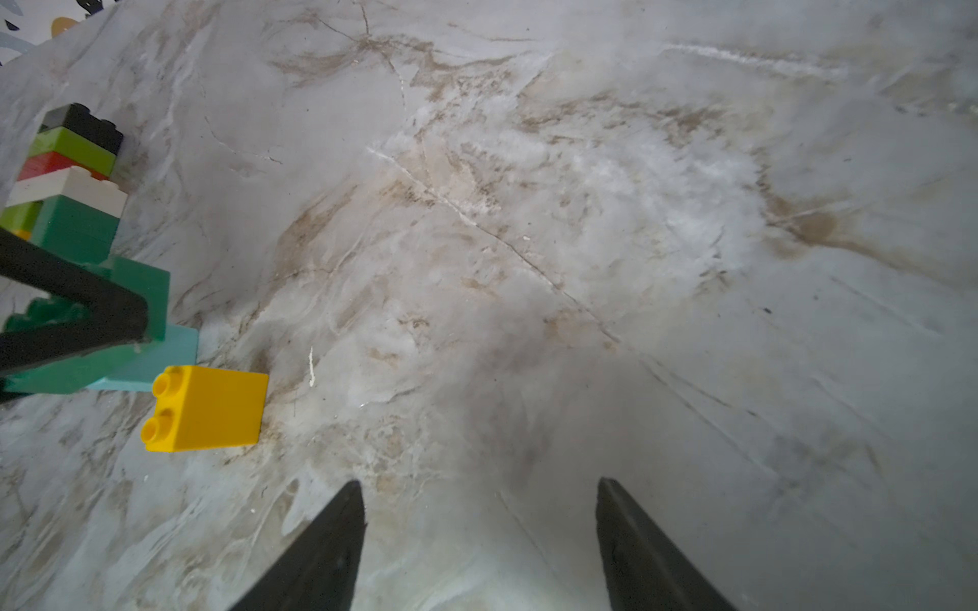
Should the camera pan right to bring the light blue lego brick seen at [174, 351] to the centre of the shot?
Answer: no
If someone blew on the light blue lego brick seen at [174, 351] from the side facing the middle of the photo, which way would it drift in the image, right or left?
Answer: left
